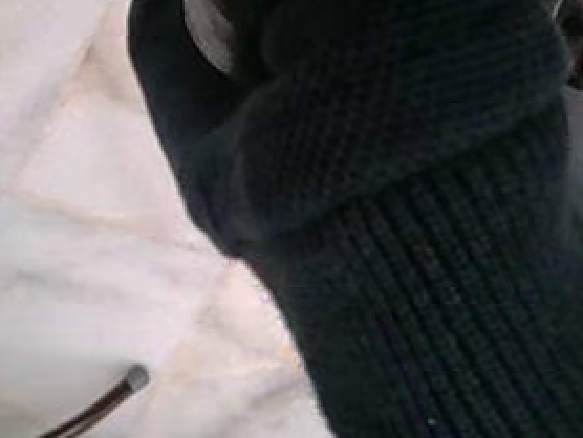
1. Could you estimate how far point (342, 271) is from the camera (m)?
0.061
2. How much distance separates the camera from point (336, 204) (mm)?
57
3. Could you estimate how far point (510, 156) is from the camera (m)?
0.056
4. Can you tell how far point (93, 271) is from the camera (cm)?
92.7
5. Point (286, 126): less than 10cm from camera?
Yes
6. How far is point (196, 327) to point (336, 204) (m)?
0.948
